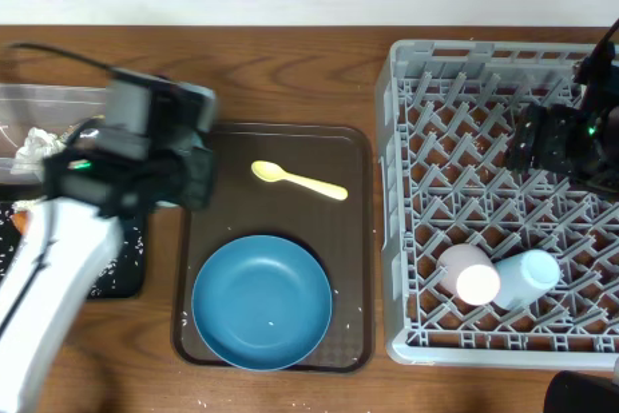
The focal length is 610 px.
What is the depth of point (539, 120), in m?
0.600
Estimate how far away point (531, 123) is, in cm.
60.0
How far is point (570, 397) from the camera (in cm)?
47.1
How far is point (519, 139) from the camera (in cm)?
59.9
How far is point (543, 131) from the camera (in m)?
0.580
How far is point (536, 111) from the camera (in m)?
0.601
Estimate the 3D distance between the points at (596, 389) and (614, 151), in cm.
20.7
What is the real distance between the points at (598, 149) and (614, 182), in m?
0.066
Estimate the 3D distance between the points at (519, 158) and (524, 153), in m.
0.008
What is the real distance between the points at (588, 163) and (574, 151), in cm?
1.8
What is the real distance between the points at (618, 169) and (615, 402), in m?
0.228
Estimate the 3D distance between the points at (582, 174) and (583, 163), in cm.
1.9
